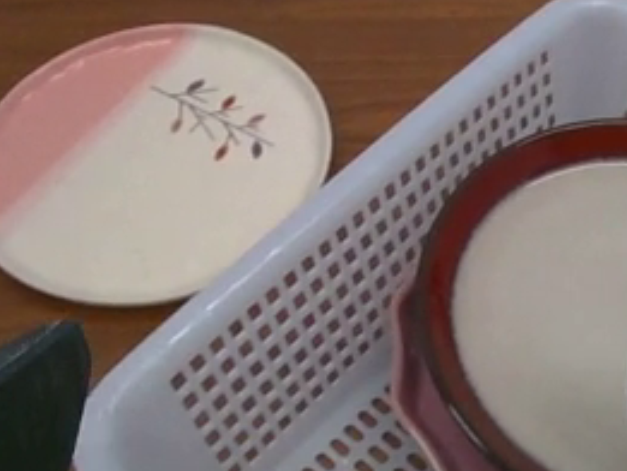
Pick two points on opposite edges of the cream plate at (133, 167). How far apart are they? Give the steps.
Real size ≈ 20.2 cm
Opposite edges: (9, 272), (270, 49)
Size in pixels = √((270 − 9)² + (272 − 49)²) = 343 px
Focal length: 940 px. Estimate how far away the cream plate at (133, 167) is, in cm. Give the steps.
Distance = focal length × real size / size in pixels = 940 × 20.2 / 343 = 55.4 cm
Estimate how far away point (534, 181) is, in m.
0.443
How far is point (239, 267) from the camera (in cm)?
38.1
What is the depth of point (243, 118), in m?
0.555
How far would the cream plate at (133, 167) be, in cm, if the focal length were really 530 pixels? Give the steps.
Distance = focal length × real size / size in pixels = 530 × 20.2 / 343 = 31.2 cm
